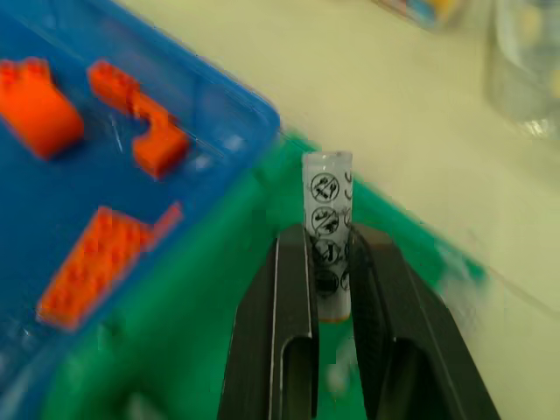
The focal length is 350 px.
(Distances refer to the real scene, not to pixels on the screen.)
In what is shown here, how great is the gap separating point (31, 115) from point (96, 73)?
0.049 m

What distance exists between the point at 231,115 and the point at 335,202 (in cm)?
14.2

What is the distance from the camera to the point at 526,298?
0.248m

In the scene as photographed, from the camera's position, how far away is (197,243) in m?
0.147

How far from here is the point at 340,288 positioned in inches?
3.69

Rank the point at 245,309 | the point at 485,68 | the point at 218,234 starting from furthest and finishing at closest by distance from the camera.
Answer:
1. the point at 485,68
2. the point at 218,234
3. the point at 245,309

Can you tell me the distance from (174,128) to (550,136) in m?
0.346

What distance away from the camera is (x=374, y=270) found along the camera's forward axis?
0.070 meters

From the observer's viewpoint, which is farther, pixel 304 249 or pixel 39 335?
pixel 39 335

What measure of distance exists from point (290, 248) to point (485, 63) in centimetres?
34.2

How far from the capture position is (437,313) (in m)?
0.062

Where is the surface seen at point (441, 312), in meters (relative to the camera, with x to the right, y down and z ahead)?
(0.030, 0.019, 0.062)

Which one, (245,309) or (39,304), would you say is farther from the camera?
(39,304)

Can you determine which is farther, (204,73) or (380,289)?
(204,73)

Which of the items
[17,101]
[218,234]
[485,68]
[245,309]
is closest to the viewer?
[245,309]

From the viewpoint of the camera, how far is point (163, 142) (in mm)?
219

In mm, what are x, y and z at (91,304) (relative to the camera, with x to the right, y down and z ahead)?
(-92, 48, 171)

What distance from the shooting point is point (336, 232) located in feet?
0.299

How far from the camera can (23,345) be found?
165mm

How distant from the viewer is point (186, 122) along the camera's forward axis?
232mm

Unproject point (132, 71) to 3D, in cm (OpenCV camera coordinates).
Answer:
(-9.5, -9.2, 22.7)

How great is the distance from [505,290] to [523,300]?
1.5 centimetres

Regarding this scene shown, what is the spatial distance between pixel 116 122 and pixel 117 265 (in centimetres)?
10.2
